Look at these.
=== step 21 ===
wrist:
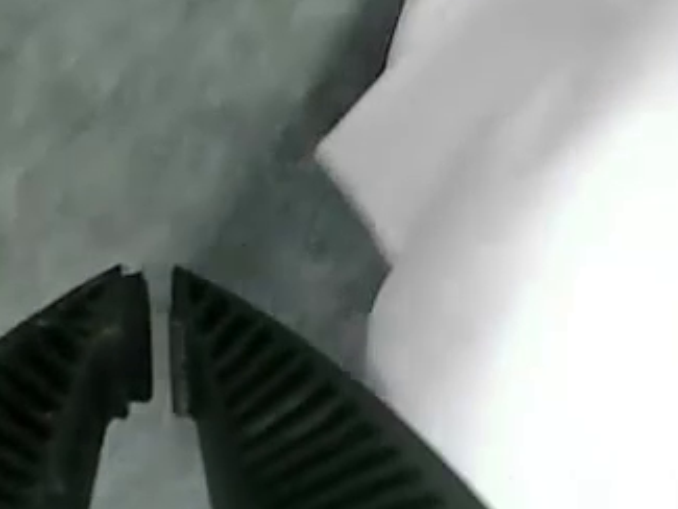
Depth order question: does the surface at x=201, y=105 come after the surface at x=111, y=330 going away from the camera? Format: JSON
{"value": true}
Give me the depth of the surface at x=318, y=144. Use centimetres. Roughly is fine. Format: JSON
{"value_cm": 17}
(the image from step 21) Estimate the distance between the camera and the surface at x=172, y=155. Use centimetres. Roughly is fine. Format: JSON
{"value_cm": 16}
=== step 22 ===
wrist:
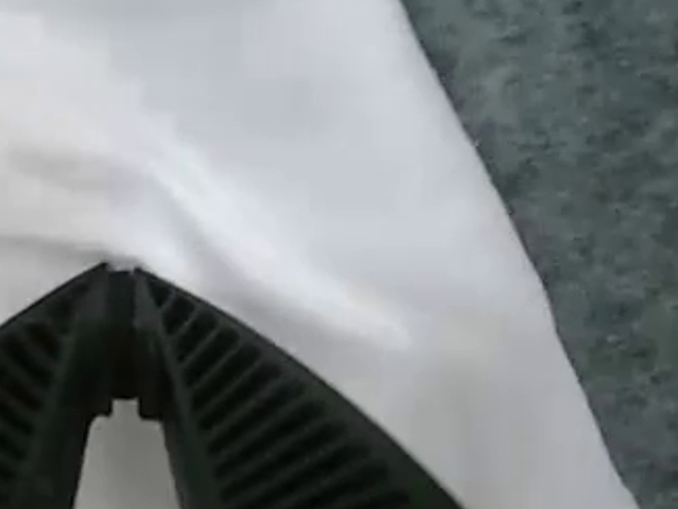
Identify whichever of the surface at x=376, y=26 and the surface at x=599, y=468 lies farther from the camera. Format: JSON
{"value": "surface at x=599, y=468"}
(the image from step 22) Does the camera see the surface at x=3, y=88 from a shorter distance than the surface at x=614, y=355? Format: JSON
{"value": true}
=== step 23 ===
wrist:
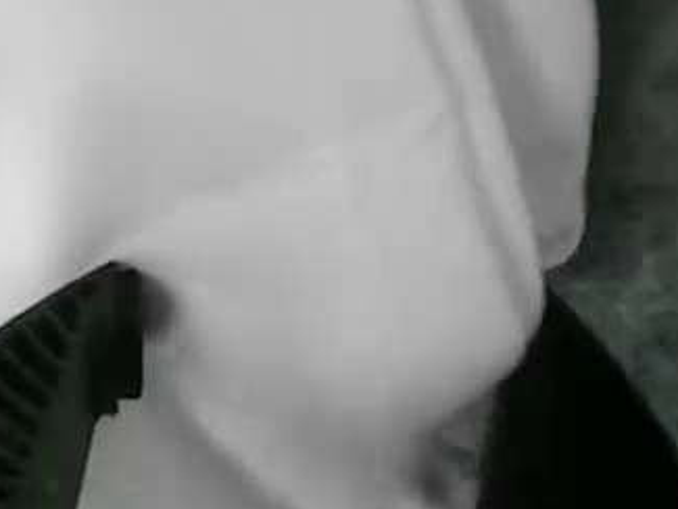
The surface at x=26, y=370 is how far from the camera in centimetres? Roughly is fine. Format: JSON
{"value_cm": 11}
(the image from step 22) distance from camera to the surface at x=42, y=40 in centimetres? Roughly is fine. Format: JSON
{"value_cm": 11}
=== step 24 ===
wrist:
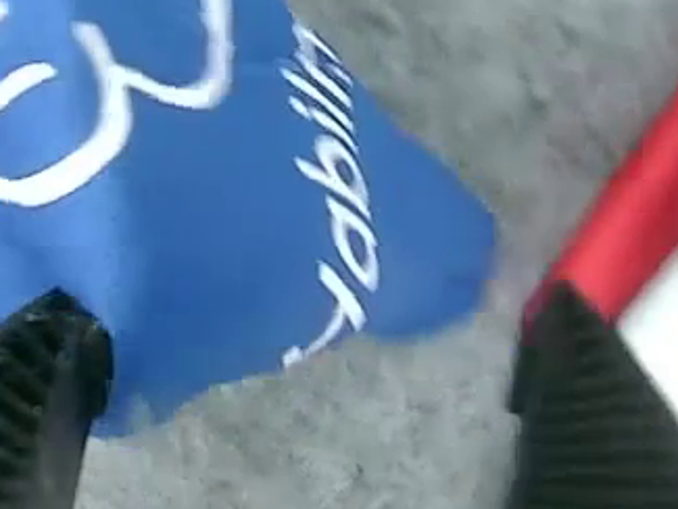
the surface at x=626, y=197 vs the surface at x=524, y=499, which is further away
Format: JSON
{"value": "surface at x=626, y=197"}
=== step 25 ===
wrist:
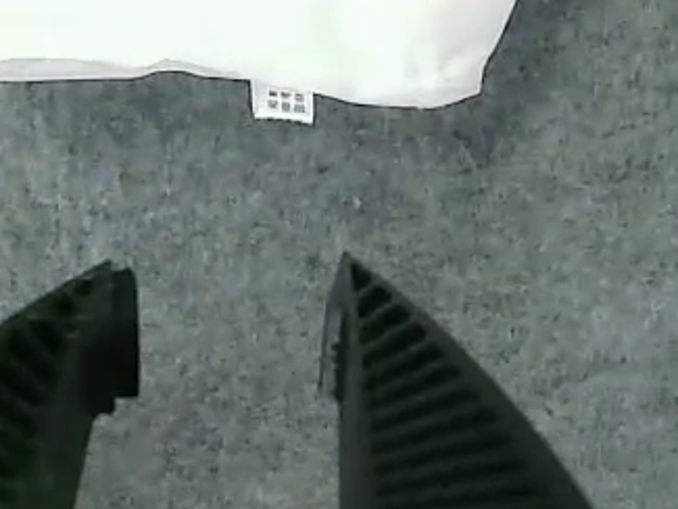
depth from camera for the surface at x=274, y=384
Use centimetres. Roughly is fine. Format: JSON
{"value_cm": 29}
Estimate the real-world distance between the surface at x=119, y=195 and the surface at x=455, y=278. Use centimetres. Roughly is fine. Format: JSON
{"value_cm": 11}
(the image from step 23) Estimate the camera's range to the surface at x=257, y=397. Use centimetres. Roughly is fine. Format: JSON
{"value_cm": 13}
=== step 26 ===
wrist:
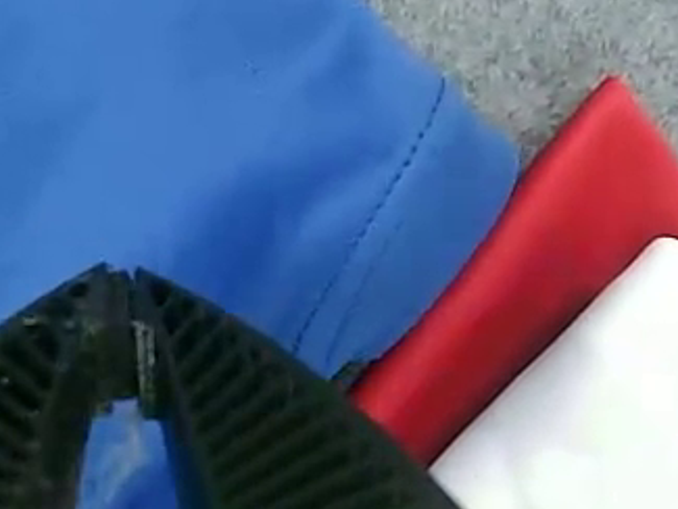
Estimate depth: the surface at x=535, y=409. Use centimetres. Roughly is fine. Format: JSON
{"value_cm": 20}
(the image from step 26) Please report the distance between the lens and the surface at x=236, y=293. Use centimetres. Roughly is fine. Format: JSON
{"value_cm": 19}
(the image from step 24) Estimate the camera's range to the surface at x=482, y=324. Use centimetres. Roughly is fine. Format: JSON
{"value_cm": 27}
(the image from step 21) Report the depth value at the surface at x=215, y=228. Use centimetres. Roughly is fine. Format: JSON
{"value_cm": 17}
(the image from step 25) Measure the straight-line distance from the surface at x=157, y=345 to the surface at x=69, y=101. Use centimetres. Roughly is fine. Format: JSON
{"value_cm": 8}
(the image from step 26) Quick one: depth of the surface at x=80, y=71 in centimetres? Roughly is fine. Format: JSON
{"value_cm": 18}
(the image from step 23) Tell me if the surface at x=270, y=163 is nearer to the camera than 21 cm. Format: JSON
{"value": true}
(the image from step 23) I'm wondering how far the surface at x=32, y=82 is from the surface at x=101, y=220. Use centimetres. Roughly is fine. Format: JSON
{"value_cm": 2}
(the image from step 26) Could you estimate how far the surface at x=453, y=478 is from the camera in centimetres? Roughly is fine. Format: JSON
{"value_cm": 20}
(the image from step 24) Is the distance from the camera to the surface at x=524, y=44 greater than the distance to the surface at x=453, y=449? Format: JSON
{"value": false}
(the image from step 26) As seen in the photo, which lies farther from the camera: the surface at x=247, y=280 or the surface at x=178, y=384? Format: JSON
{"value": "surface at x=247, y=280"}
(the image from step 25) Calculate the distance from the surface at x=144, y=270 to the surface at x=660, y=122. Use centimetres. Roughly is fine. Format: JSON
{"value_cm": 16}
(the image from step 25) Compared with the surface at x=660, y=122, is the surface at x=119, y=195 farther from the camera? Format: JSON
{"value": false}
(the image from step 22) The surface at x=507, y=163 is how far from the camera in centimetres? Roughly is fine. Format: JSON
{"value_cm": 13}
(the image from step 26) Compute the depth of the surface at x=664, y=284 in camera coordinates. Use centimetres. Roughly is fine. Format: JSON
{"value_cm": 21}
